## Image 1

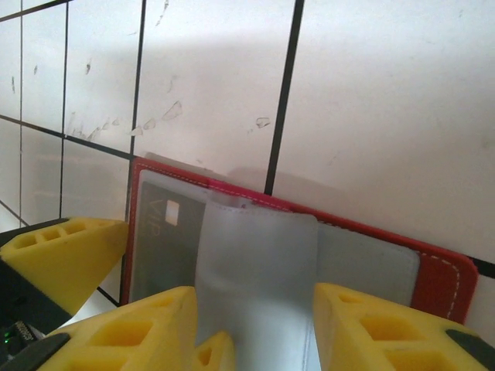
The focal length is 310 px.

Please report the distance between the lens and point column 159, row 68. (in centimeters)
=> 16.1 centimeters
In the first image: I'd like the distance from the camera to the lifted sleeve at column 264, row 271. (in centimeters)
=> 10.9 centimeters
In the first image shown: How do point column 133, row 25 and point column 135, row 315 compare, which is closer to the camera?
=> point column 135, row 315
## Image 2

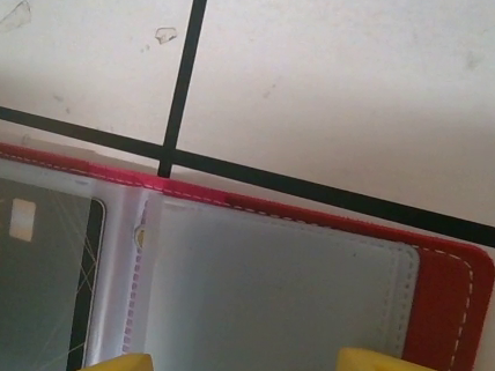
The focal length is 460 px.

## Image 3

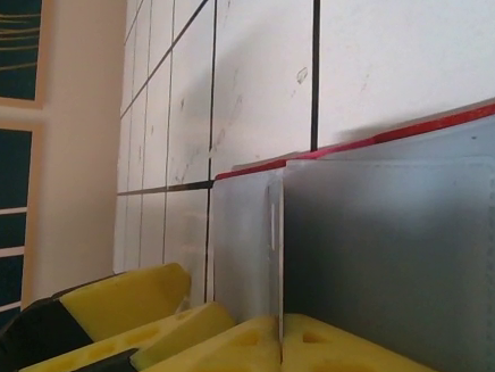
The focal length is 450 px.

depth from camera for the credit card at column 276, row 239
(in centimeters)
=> 12.3 centimeters
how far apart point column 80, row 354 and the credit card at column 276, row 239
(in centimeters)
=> 6.7 centimeters
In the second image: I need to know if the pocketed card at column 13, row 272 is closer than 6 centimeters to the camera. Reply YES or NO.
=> NO
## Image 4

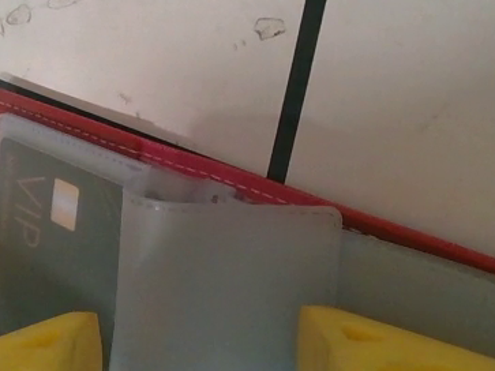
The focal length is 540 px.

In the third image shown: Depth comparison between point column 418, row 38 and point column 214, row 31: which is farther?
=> point column 214, row 31
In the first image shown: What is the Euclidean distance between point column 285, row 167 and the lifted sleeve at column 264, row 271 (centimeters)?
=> 3.9 centimeters
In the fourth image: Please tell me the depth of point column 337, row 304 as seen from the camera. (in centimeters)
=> 9.8 centimeters
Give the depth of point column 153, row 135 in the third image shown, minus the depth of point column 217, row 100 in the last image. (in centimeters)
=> 25.8 centimeters
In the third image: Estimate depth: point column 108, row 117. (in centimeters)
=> 65.1 centimeters
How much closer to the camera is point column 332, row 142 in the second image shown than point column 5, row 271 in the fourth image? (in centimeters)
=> 3.8 centimeters
